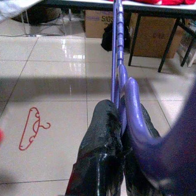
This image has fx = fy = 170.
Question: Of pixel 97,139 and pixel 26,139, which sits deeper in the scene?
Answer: pixel 26,139

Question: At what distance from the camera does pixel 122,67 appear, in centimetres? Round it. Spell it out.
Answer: eleven centimetres

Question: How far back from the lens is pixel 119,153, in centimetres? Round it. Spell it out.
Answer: six centimetres

